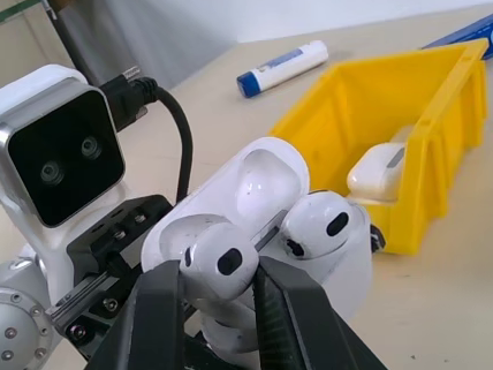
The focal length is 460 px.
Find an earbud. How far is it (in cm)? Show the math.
Location: (221, 257)
Opposite edges: (181, 261), (257, 261)
Apparent size = 257 - 181 = 76 px
Actual size ≈ 1.7 cm
Distance = focal length * actual size / apparent size = 460 * 1.7 / 76 = 10.3 cm
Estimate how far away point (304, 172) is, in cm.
13.1
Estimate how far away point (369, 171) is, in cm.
34.6
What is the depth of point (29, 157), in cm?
15.8
